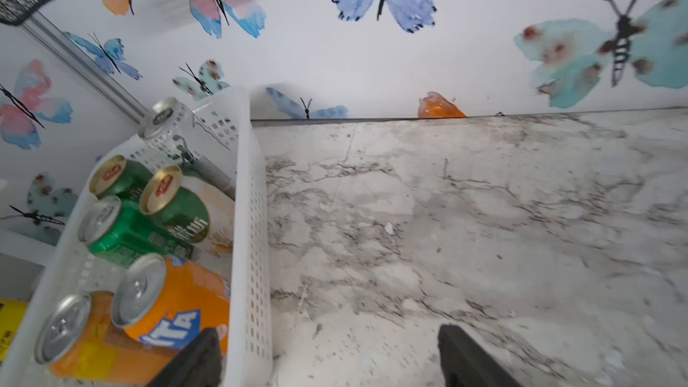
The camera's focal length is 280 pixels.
Looking at the wrist camera feed, what's the up/down separation between the silver can at (173,133) and the gripper's pointing line? [centimetres] Format: JSON Use signs: + is down.
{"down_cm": -0.6}
In this wrist-cam shot, is the bright green can at (117,233) on the left or the right side of the fingers? Format: JSON
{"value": "left"}
What's the sideways correction so the jaws line up with the silver can at (173,133)? [centimetres] Format: JSON Positive means right.
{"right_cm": -15.5}
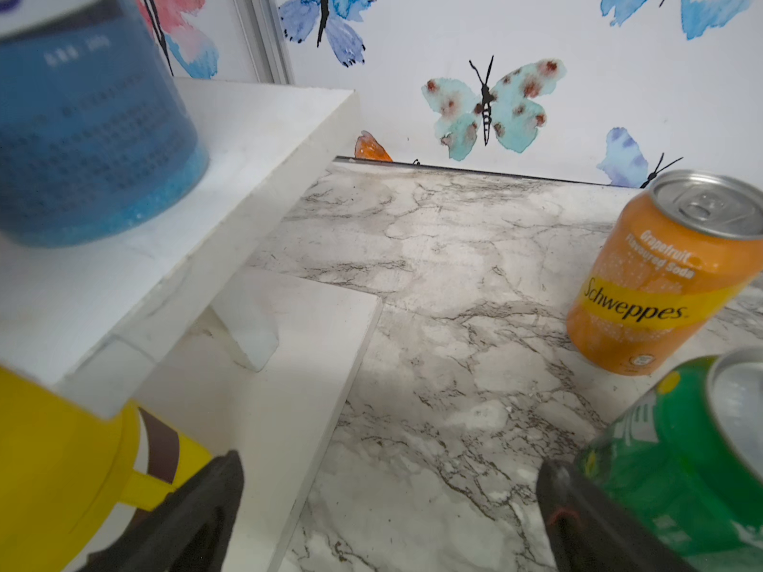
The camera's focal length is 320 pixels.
Looking at the wrist camera feed, what's the up/down separation between the bright green can at (718,459) and the gripper's pointing line? [centimetres] Format: JSON Positive means down.
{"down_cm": -0.3}
In this wrist-cam shot, is the orange can at (689,245) on the left or the right side of the fingers? Format: JSON
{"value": "right"}
What's the sideways correction so the jaws line up with the bright green can at (718,459)? [centimetres] Format: JSON Use signs: + is right.
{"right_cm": 9.9}
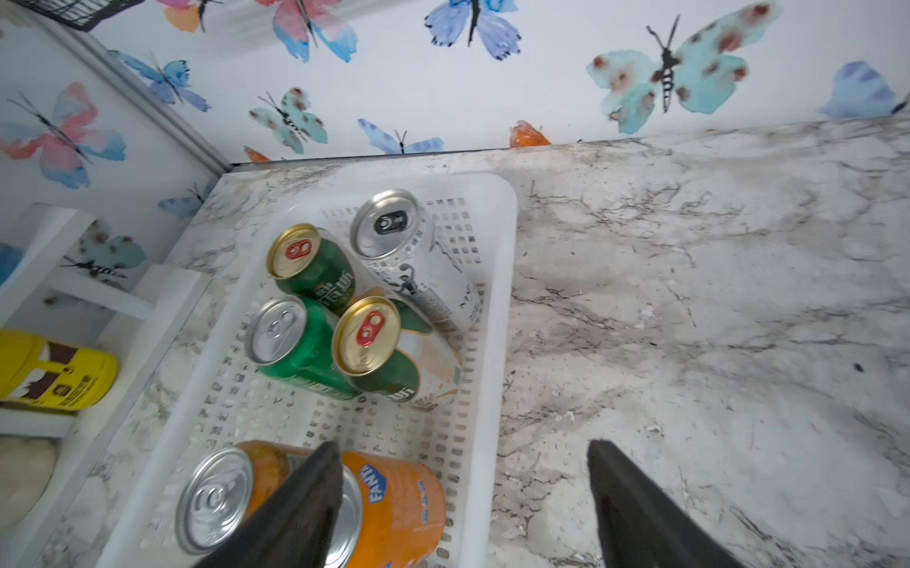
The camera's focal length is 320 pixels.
Looking at the wrist camera feed, what's the up/down separation between the silver can at (399,245) and the gripper's pointing line? [centimetres] Format: JSON Count down as positive.
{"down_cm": -1.6}
In this wrist-cam shot, is the white basket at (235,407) on the left or the right side of the fingers? Format: JSON
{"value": "left"}
What's the sideways correction so the jaws line up with the silver can at (399,245)? [centimetres] Format: JSON Positive means right.
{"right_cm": -3.9}
